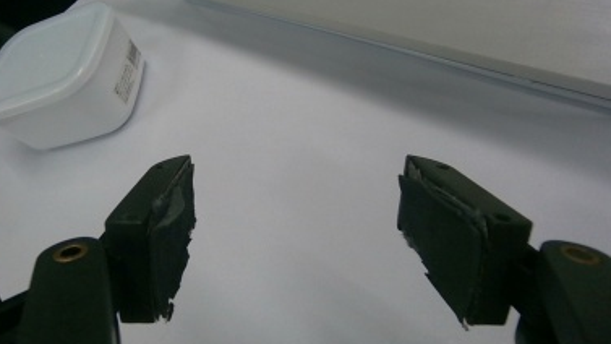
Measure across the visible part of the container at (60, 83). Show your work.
Real size ≈ 11.3 cm
Edges: (32, 26), (75, 140)
Size in pixels = √((75 − 32)² + (140 − 26)²) = 122 px
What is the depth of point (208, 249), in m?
0.22
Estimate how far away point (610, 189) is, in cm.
16.4
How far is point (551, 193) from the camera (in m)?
0.17
